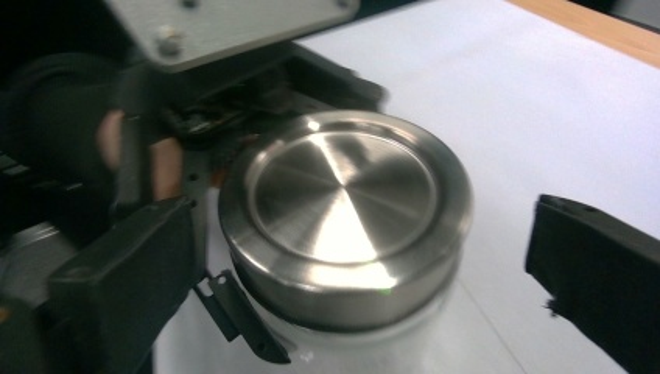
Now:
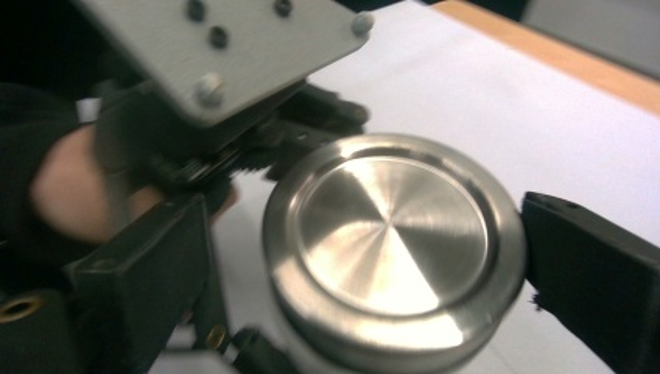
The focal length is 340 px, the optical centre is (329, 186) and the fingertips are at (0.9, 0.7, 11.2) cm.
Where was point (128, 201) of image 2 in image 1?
[149, 148]
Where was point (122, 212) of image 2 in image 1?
[140, 156]
